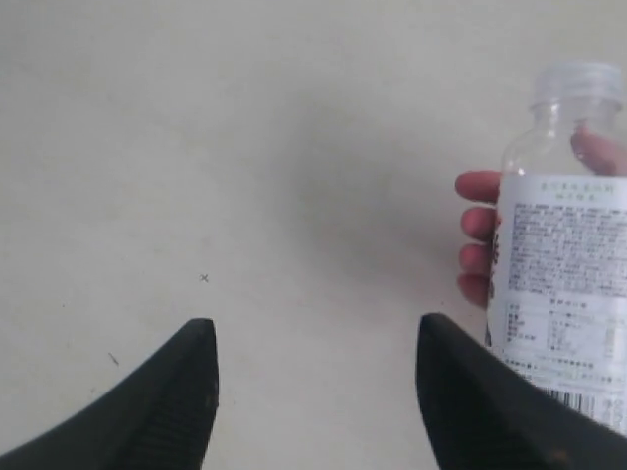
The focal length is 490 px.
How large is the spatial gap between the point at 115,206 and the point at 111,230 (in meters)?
0.02

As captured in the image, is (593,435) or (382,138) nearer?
(593,435)

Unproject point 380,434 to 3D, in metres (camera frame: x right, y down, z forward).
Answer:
(0.050, 0.150, 0.378)

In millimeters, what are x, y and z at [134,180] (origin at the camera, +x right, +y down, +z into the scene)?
(-170, -52, 467)

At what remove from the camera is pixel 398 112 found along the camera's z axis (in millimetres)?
418

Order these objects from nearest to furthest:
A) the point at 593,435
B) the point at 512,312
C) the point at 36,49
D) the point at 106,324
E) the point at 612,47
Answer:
the point at 593,435 → the point at 512,312 → the point at 612,47 → the point at 106,324 → the point at 36,49

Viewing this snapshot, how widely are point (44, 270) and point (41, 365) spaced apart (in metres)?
0.09

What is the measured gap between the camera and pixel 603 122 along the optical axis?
0.25m

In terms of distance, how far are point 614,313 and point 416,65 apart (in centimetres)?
27.2

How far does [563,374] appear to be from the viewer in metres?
0.23

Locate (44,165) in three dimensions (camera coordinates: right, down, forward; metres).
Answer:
(-0.270, -0.070, 0.493)

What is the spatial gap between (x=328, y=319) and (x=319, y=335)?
15 millimetres

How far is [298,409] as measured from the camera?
39.6cm

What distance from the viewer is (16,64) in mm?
525

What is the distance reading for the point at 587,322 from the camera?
0.23m

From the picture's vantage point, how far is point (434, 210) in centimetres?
39.7

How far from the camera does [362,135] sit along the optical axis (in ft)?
1.39

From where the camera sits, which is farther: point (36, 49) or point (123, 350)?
point (36, 49)

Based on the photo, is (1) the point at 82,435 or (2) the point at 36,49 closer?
(1) the point at 82,435

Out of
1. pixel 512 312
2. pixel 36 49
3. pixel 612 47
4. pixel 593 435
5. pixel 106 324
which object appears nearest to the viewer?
pixel 593 435

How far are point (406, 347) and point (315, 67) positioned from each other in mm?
258

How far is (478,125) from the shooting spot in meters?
0.40

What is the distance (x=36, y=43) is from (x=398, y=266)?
453mm
